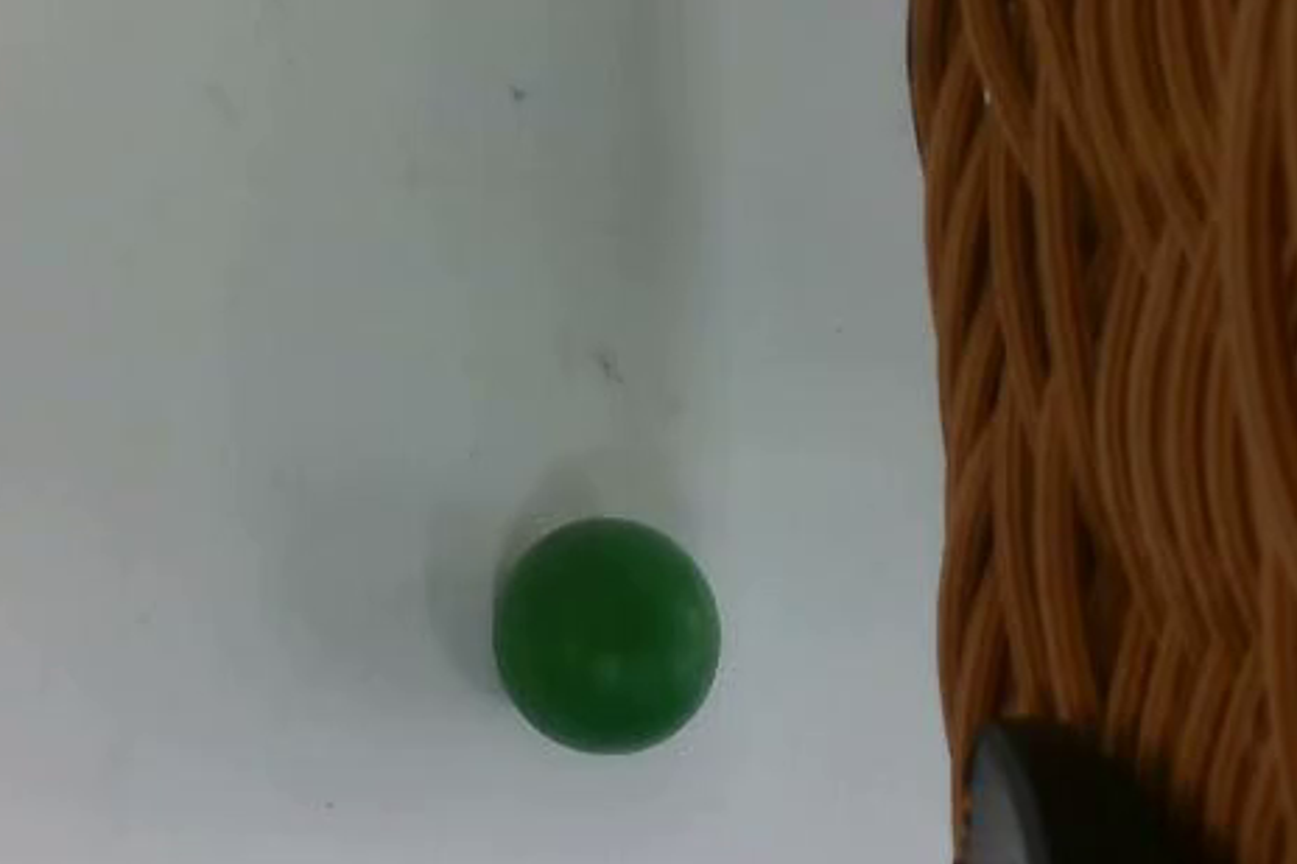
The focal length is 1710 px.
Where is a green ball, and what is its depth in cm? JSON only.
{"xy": [602, 610], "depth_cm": 31.7}
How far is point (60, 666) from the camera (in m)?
0.300
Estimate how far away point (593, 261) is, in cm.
35.7
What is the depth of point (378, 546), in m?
0.329
